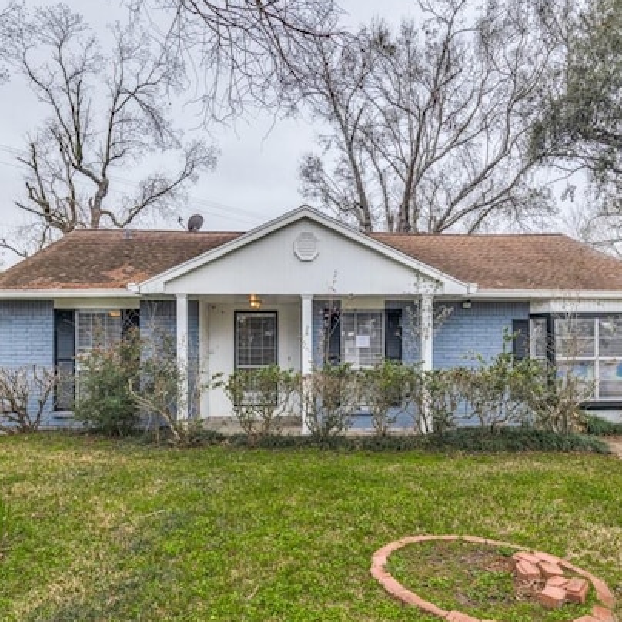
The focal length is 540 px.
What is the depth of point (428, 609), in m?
3.276
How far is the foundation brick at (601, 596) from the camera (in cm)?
350.7
